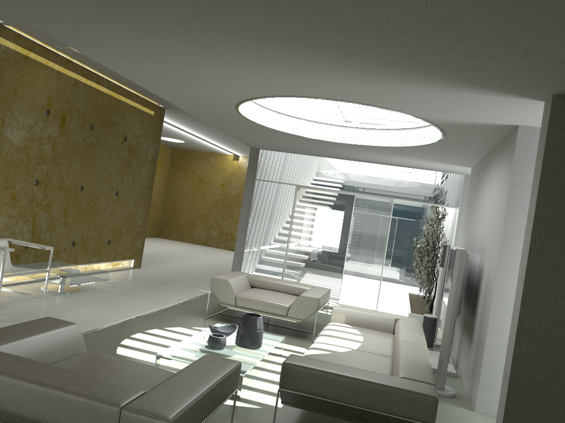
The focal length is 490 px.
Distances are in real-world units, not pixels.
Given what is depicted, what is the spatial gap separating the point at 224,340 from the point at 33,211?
3.96 meters

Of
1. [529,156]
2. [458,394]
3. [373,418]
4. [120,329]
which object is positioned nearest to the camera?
[373,418]

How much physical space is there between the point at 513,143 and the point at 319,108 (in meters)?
2.52

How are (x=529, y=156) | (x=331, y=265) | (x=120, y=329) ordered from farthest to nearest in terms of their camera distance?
(x=331, y=265)
(x=120, y=329)
(x=529, y=156)

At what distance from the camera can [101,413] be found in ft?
7.31

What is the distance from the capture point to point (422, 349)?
13.7ft

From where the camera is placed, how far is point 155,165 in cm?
1002

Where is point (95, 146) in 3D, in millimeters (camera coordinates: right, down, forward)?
(-3069, -1074, 8039)

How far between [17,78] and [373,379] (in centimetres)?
580

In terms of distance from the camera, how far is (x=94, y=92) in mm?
7808

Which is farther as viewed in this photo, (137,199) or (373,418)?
(137,199)

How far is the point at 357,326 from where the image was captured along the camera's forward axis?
5.55 metres

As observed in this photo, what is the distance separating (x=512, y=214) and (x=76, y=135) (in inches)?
245

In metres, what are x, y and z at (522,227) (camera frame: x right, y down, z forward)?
(2.21, 0.14, 4.51)

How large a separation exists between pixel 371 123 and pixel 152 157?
16.1 ft

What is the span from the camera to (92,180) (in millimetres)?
8084

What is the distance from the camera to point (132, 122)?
8.96 m

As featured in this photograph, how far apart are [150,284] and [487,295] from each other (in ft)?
18.3

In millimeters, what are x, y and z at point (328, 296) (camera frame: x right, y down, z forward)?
(639, 1189, 6869)

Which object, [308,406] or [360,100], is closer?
[308,406]

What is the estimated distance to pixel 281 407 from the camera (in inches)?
155

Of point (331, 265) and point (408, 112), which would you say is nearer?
point (408, 112)

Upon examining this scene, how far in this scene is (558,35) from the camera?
2574mm
